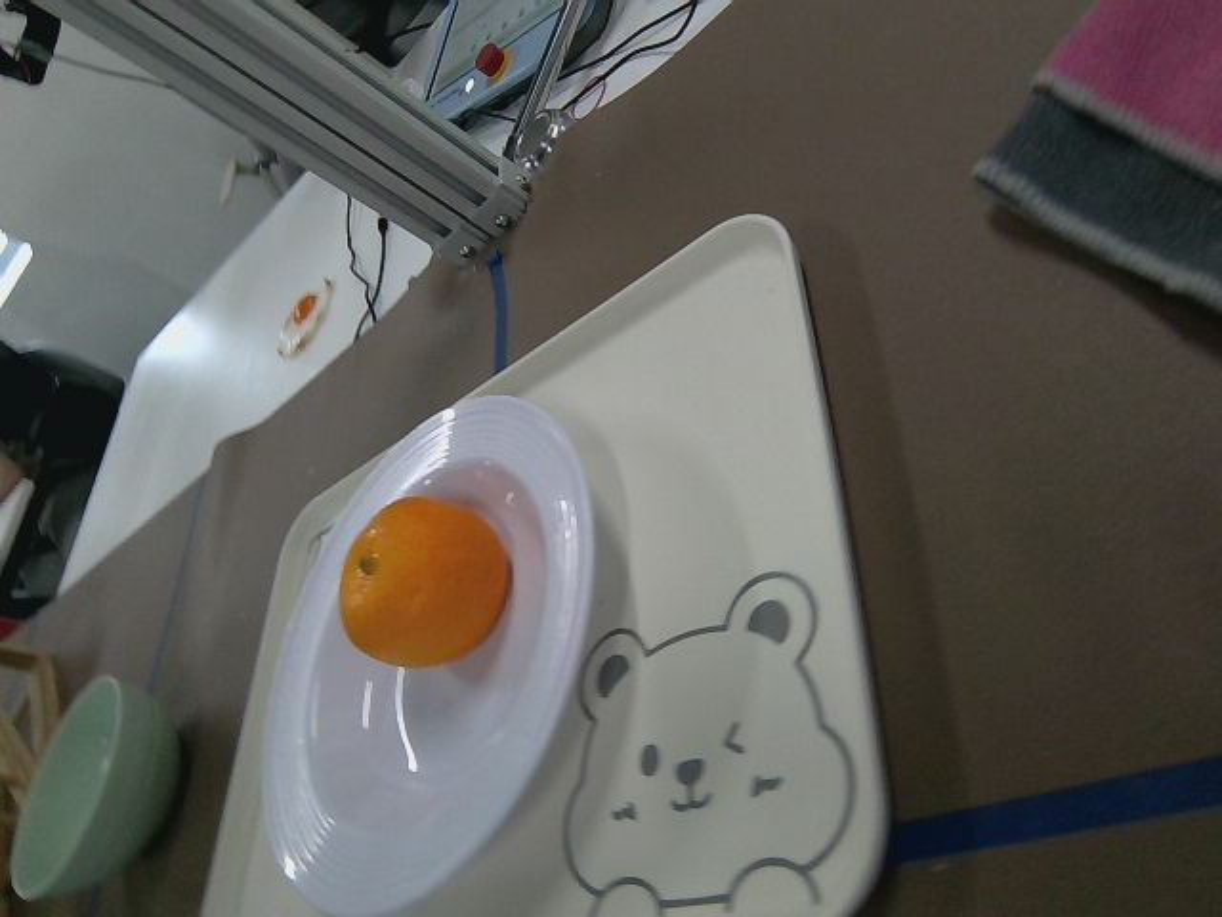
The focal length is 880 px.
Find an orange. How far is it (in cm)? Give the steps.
Position in the image: (426, 568)
Endpoints: (402, 665), (446, 502)
Span in the image = √((446 − 402)² + (665 − 502)²) = 169 px
True span ≈ 6.4 cm
Depth = focal length × true span ÷ span in the image = 880 × 6.4 ÷ 169 = 33.3 cm
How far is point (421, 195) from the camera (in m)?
0.498
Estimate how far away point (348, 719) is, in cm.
36.7
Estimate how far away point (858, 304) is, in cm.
30.3
